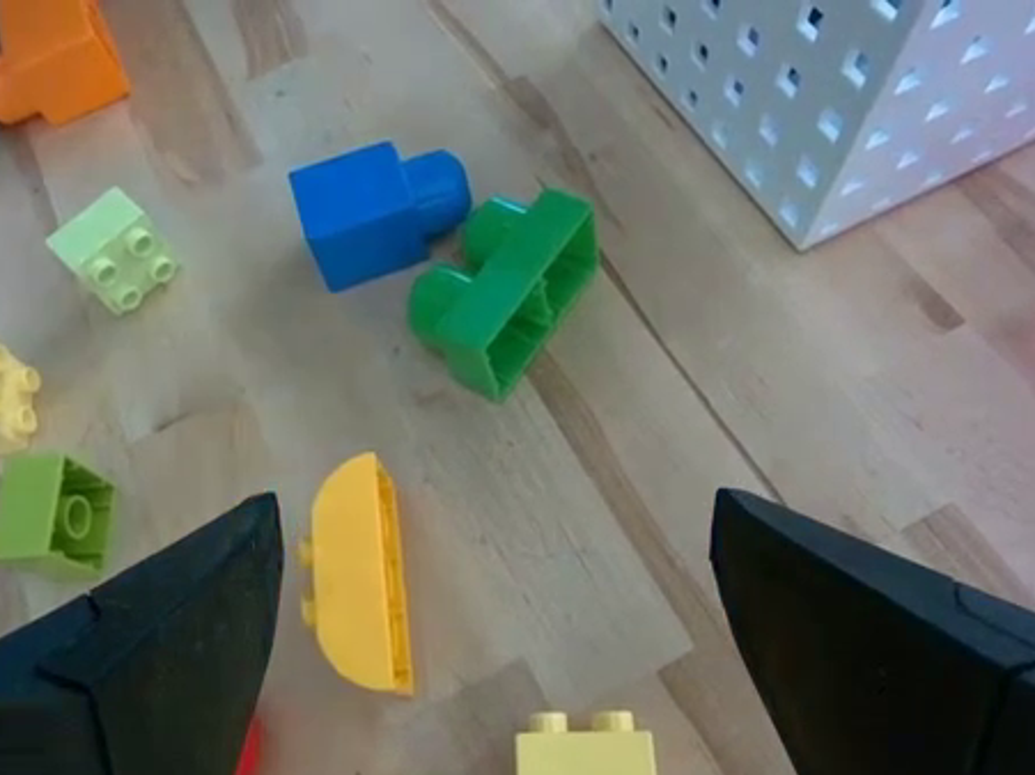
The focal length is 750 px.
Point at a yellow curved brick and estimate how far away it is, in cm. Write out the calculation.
Location: (361, 572)
Opposite edges: (344, 461), (361, 687)
Apparent size = sqrt((361 - 344)^2 + (687 - 461)^2) = 227 px
True size ≈ 6.0 cm
Distance from the camera = focal length * true size / apparent size = 750 * 6.0 / 227 = 19.8 cm
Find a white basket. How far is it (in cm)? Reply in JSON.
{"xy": [861, 92], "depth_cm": 19.6}
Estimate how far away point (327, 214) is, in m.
0.249
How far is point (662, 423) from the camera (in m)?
0.238
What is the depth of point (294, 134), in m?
0.309
